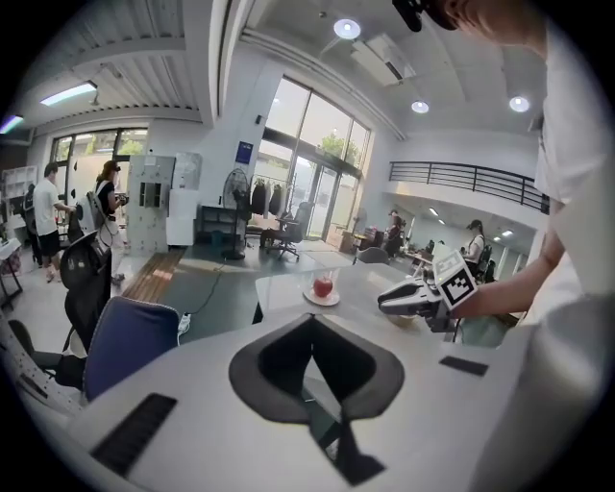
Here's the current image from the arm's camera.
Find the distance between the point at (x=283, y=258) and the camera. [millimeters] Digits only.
2874
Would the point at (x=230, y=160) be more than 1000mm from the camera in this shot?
Yes.
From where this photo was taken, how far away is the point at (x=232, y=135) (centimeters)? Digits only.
240.0
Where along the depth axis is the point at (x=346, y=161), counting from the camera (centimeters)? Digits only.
439.1
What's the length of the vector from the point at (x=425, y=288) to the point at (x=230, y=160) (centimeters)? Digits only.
357.4
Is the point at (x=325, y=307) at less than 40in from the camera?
Yes.
